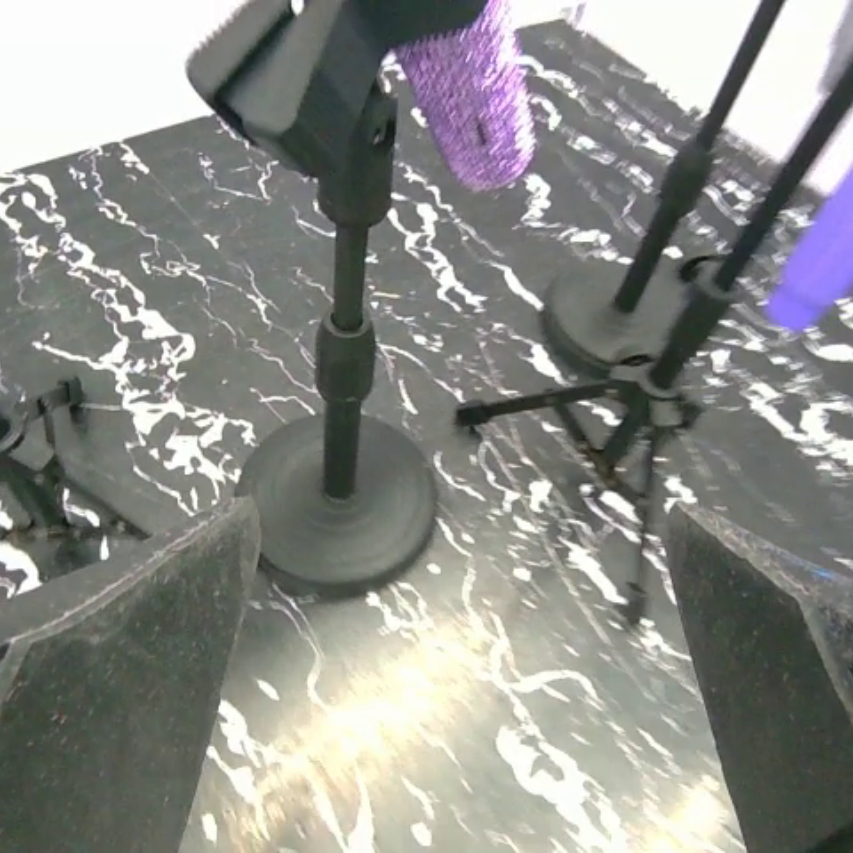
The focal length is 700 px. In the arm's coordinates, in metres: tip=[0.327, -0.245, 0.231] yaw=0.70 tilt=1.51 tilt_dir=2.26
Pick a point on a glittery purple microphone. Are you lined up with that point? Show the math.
Glittery purple microphone: pixel (466, 75)
Going straight down, the gripper lands at: (382, 744)
Error right in the picture ≈ -0.004 m
Error up in the picture ≈ 0.144 m
Picture right, in the arm's axes = (cos(yaw), sin(yaw)) = (cos(0.70), sin(0.70)) = (0.765, 0.644)
Picture up, in the arm's axes = (-sin(yaw), cos(yaw)) = (-0.644, 0.765)
Move = error right × picture right + error up × picture up = -0.004 × (0.765, 0.644) + 0.144 × (-0.644, 0.765) = (-0.096, 0.108) m
Goal = tip + move = (0.327, -0.245) + (-0.096, 0.108) = (0.231, -0.137) m
Distance to move = √((-0.096)² + 0.108²) = 0.144 m
Lined up (within 0.02 m)? 0.144 ≥ 0.02, so no
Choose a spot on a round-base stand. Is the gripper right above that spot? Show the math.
Round-base stand: pixel (331, 550)
Going straight down, the gripper lands at: (382, 744)
Error right in the picture ≈ -0.034 m
Error up in the picture ≈ 0.089 m
Picture right, in the arm's axes = (cos(yaw), sin(yaw)) = (cos(0.70), sin(0.70)) = (0.765, 0.644)
Picture up, in the arm's axes = (-sin(yaw), cos(yaw)) = (-0.644, 0.765)
Move = error right × picture right + error up × picture up = -0.034 × (0.765, 0.644) + 0.089 × (-0.644, 0.765) = (-0.083, 0.046) m
Goal = tip + move = (0.327, -0.245) + (-0.083, 0.046) = (0.244, -0.199) m
Distance to move = √((-0.083)² + 0.046²) = 0.095 m
Lined up (within 0.02 m)? 0.095 ≥ 0.02, so no
